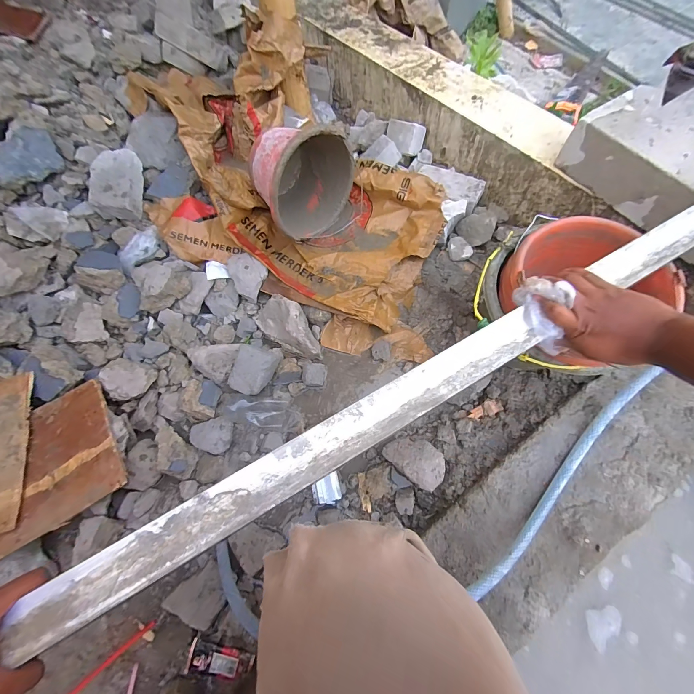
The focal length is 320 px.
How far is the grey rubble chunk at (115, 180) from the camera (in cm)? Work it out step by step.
Endpoints: (124, 148), (124, 220)
Real span ≈ 18.3 cm
Apparent span = 220 - 148 = 72 px
Depth = focal length · real span / apparent span = 320 · 18.3 / 72 = 81.3 cm
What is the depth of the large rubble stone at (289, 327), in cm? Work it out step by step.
Endpoints: (257, 314), (322, 356)
Real span ≈ 17.7 cm
Apparent span = √((322 - 257)² + (356 - 314)²) = 77 px
Depth = focal length · real span / apparent span = 320 · 17.7 / 77 = 73.6 cm
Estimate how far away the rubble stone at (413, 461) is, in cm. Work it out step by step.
Endpoints: (390, 442), (441, 484)
Real span ≈ 12.8 cm
Apparent span = √((441 - 390)² + (484 - 442)²) = 66 px
Depth = focal length · real span / apparent span = 320 · 12.8 / 66 = 62.1 cm
